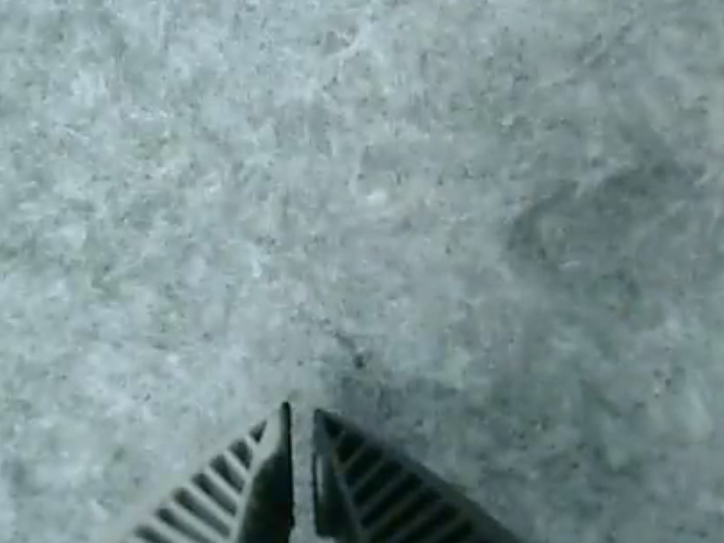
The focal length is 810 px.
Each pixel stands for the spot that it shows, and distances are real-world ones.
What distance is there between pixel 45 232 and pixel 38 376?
2.9cm

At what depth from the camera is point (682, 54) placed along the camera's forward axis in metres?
0.166

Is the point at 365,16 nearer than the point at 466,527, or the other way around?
the point at 466,527

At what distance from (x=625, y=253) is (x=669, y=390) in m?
0.028

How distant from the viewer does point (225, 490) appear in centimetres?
10.5

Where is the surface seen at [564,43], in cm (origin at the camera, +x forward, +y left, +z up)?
(16.7, -4.1, 4.6)

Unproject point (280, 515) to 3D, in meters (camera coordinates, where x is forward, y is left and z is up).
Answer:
(0.120, 0.012, -0.037)

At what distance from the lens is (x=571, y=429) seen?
154 millimetres

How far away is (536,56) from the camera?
16.7cm

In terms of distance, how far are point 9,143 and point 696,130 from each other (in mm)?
137

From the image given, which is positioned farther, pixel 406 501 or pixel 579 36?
pixel 579 36

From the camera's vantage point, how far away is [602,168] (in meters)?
0.163

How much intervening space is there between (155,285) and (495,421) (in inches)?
2.83

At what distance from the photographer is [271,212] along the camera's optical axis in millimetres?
163

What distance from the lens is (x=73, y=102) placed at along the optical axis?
0.166 m

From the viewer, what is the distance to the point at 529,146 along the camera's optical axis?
0.164 metres
